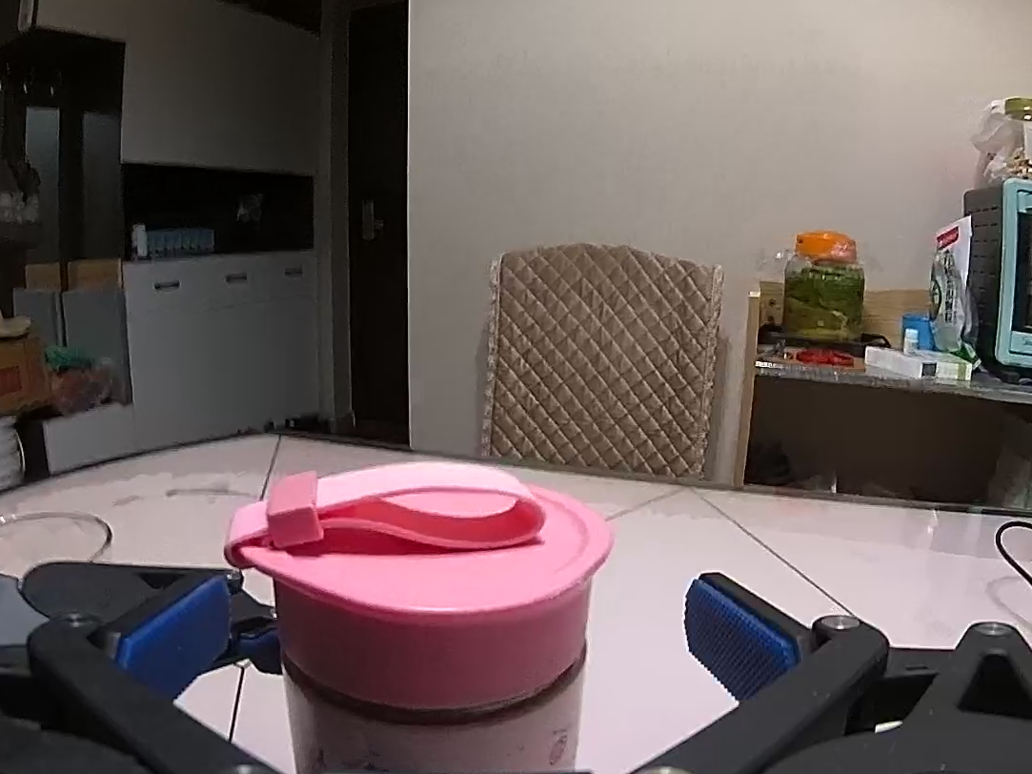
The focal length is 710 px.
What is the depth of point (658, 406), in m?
1.21
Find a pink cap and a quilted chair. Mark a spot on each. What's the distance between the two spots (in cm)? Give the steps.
Pink cap: pixel (435, 609), depth ~ 13.8 cm
Quilted chair: pixel (606, 361), depth ~ 123.1 cm
Offset in the image plane ~ 29.8 cm
Depth offset = 123.1 - 13.8 = 109.3 cm
Total distance = sqrt(offset in the image plane**2 + depth offset**2) = sqrt(29.8**2 + 109.3**2) = 113.3 cm
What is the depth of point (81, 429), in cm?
207.0
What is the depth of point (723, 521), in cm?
52.8
